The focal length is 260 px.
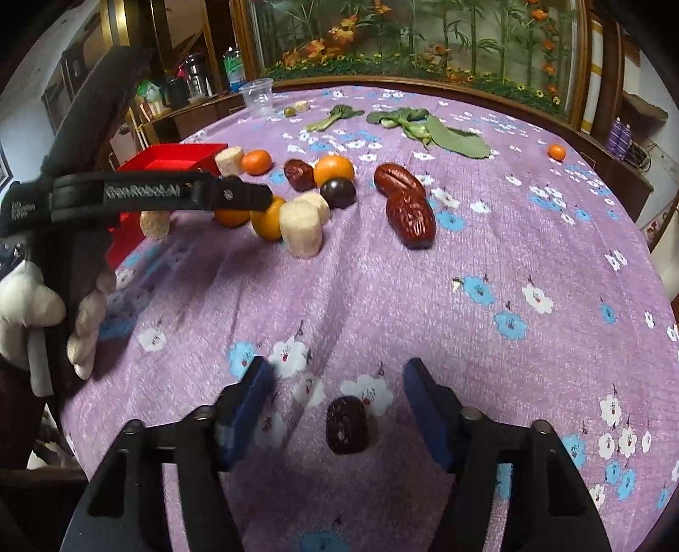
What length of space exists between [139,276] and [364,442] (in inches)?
8.65

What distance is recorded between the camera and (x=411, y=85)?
36.18 inches

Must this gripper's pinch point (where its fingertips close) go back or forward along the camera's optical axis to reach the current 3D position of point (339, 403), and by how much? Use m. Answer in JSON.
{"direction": "back", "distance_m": 0.024}

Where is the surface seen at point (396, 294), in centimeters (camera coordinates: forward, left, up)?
(15.3, -3.7, -0.1)

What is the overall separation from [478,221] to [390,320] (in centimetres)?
12.6

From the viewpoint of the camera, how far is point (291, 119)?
1.346ft

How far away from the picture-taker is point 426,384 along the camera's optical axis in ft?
0.294

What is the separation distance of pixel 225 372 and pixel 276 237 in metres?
0.100

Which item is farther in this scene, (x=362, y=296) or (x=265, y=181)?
(x=265, y=181)

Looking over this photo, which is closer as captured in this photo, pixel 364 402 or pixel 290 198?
pixel 364 402

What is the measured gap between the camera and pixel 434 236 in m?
0.182

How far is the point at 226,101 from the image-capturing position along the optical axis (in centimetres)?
113.4

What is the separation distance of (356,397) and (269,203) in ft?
0.433

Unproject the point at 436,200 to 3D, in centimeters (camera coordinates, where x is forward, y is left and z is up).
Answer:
(21.0, -9.0, 8.2)

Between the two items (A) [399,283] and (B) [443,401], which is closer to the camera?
(B) [443,401]

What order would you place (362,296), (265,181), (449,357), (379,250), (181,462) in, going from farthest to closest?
(265,181), (379,250), (362,296), (449,357), (181,462)

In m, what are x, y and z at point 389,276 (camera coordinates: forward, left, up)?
(0.162, -0.034, 0.011)

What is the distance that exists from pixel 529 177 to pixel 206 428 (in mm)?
395

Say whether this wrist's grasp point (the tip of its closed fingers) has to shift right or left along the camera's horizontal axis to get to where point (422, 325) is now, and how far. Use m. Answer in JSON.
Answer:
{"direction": "right", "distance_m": 0.048}

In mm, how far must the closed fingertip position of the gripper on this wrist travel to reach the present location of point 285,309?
46

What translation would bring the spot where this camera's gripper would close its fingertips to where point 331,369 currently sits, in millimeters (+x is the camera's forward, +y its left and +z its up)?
(-1, 3, -2)

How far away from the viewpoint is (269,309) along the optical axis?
15.2 centimetres

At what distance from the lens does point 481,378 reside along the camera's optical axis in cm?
11.7

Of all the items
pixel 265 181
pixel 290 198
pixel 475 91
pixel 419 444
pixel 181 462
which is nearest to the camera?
pixel 181 462

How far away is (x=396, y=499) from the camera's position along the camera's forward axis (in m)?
0.086

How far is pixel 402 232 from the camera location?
0.170m

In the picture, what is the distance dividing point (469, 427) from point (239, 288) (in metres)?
0.150
